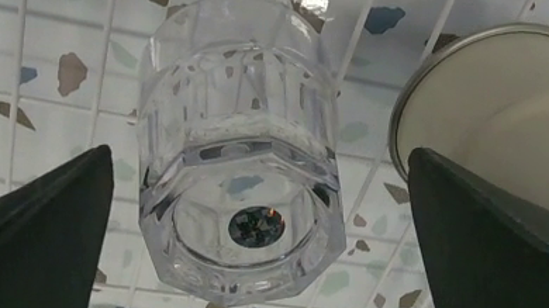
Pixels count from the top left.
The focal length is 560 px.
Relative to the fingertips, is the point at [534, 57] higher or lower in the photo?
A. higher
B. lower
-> A
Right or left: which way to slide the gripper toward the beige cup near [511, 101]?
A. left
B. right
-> B
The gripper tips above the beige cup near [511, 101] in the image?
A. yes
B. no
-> B
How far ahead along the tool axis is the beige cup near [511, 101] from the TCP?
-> 1.7 centimeters.
